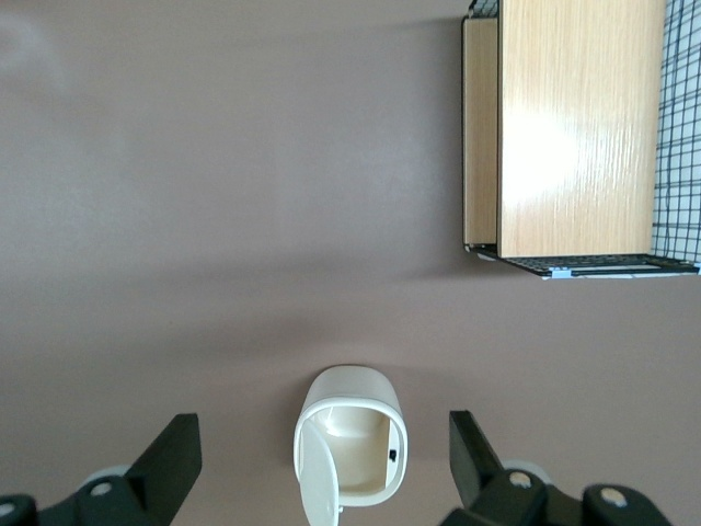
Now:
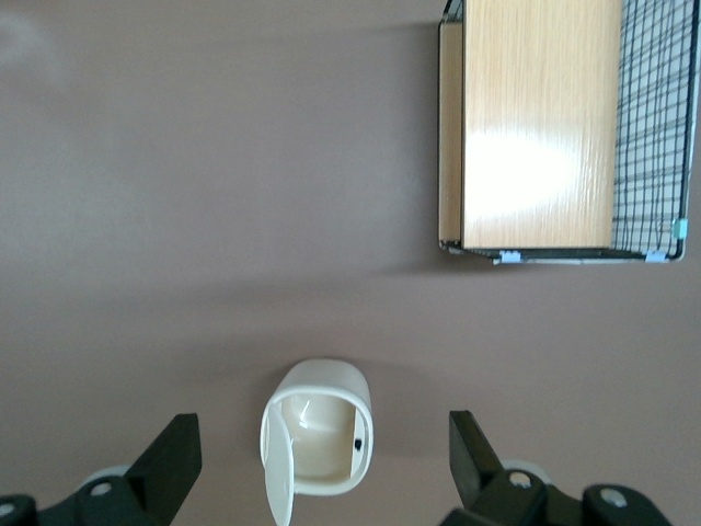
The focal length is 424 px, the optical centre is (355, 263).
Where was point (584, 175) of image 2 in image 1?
[623, 181]
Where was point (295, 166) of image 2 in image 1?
[316, 169]
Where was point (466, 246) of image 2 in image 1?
[503, 255]
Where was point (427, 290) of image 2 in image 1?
[453, 294]
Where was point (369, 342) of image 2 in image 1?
[395, 347]
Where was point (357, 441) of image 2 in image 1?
[392, 451]
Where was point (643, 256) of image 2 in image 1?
[693, 267]
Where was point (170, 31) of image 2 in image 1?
[181, 30]
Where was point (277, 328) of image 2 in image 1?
[301, 335]
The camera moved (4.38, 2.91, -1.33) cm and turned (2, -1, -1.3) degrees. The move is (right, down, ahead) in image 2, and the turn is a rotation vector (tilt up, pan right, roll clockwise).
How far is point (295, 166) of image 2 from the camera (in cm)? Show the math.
Same point in image 1: (316, 169)
Lens distortion: small
With the camera's turn undone = (316, 169) rotated by (-2, 1, 1.3) degrees = (326, 184)
Parallax in x = 326 - 295 = 31 px
Pixels from centre = 326 - 355 = -29 px
Depth = (focal length * move right - pixels from centre * move ahead) / parallax = (424 * 4.38 - (-29) * (-1.33)) / 31 = (1857.12 - 38.57) / 31 = 1818.55 / 31 = 58.7 cm
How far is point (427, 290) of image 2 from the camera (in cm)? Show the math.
Same point in image 1: (453, 294)
Lens distortion: small
With the camera's turn undone = (453, 294) rotated by (-2, 1, 1.3) degrees = (460, 311)
Parallax in x = 460 - 427 = 33 px
Pixels from centre = 460 - 355 = 105 px
Depth = (focal length * move right - pixels from centre * move ahead) / parallax = (424 * 4.38 - 105 * (-1.33)) / 33 = (1857.12 - (-139.65)) / 33 = 1996.77 / 33 = 60.5 cm
